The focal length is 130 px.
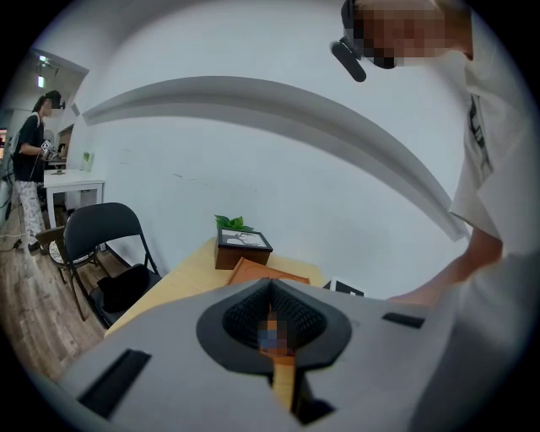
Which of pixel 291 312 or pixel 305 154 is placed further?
pixel 305 154

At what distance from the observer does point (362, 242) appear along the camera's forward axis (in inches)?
25.45

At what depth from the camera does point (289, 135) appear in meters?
0.561

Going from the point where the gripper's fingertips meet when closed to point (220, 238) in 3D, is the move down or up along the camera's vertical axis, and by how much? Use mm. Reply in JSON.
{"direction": "down", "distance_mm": 28}

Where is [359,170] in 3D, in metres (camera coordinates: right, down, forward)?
(0.464, -0.239, 0.571)

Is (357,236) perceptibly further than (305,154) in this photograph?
Yes

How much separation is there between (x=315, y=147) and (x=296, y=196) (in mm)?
264

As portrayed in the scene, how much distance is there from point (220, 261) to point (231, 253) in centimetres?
5.1

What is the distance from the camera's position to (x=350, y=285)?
0.548ft

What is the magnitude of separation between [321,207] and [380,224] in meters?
0.403

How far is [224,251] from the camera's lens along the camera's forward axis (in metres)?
0.417

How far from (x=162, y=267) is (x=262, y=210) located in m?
0.923

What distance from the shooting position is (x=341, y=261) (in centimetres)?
67.7

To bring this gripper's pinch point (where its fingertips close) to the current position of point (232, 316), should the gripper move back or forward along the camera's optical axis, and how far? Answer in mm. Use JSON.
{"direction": "back", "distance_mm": 53}

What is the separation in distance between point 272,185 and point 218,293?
1.904 ft

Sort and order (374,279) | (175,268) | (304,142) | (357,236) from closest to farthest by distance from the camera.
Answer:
(175,268)
(304,142)
(357,236)
(374,279)

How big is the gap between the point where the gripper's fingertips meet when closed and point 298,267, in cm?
57.2

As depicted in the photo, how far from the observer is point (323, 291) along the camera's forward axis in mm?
81

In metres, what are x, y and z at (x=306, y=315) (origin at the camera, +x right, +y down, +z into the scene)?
(0.021, 0.058, 0.062)

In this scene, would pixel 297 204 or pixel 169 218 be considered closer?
pixel 297 204

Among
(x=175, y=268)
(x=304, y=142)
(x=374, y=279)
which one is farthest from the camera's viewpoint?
(x=374, y=279)

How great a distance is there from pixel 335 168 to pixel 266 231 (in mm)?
483

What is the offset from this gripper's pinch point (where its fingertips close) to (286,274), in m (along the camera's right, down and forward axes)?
(0.046, 0.150, 0.306)

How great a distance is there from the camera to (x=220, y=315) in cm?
4.9

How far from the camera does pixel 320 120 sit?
1.744 feet

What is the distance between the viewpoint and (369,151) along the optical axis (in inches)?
21.45

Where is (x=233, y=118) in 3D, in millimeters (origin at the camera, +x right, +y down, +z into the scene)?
(-196, -512, 555)
